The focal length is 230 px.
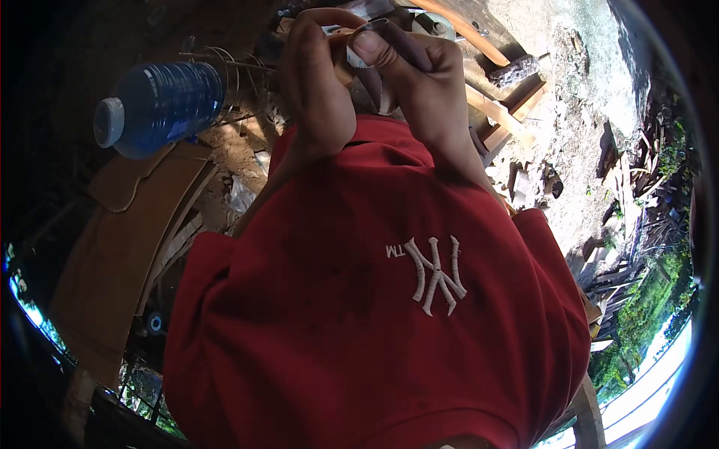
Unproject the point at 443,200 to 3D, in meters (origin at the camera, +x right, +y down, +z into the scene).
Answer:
(0.066, -0.023, 0.167)

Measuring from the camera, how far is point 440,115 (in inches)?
5.25

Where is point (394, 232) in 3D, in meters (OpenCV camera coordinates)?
(0.026, 0.002, 0.156)

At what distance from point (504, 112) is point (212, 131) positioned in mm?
1519

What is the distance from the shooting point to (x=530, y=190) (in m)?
1.471

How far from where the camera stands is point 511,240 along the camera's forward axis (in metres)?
0.149

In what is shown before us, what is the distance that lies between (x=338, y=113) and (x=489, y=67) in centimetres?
67.1

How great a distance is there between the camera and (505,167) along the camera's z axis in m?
1.335

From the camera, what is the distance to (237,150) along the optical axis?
122.7 centimetres

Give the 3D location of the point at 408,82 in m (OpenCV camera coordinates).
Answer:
(0.033, -0.094, 0.122)

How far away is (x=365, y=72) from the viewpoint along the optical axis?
0.163m

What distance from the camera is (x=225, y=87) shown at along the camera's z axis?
55.0cm

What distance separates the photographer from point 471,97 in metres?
0.499

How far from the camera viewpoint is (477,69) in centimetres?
48.0
